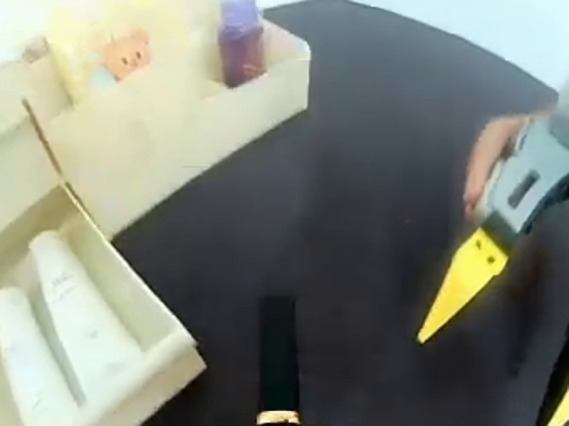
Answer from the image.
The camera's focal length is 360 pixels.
between the open drawer @ <69, 359> and the slim black bottle @ <276, 359> which is further from camera

The open drawer.

Which is closer: pixel <354, 262>, pixel <217, 66>?

Pixel <354, 262>.

Give me the range from the camera to pixel <445, 128>.

12.5 inches.

How far apart, point to point, are pixel <217, 66> and the slim black bottle @ <276, 359>?

10.3 inches.

how about pixel <83, 332>, is it farther than 20 inches from the camera
(yes/no)

No.

I want to know how far pixel <304, 255> is from the camera.

8.7 inches.

Going by depth from the camera, is pixel <190, 187> the nearer one relative to pixel <492, 406>? (yes/no)

No.

